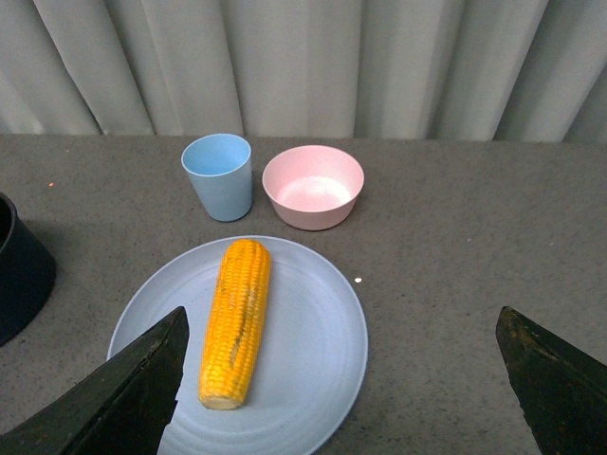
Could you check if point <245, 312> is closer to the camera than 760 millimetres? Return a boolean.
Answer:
true
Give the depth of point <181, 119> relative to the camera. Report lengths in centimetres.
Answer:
56
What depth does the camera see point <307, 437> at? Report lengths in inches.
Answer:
11
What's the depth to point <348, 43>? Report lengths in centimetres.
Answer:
48
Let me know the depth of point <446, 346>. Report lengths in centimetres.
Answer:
35
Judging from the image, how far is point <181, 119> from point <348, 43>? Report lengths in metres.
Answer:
0.27
